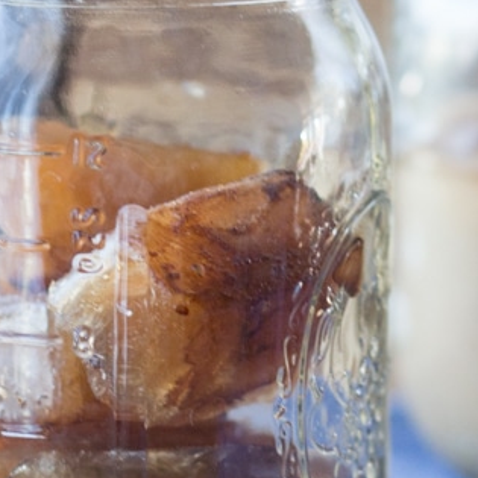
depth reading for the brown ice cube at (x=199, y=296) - 43 centimeters.
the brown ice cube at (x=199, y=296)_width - 4 centimeters.
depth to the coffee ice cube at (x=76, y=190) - 43 centimeters.
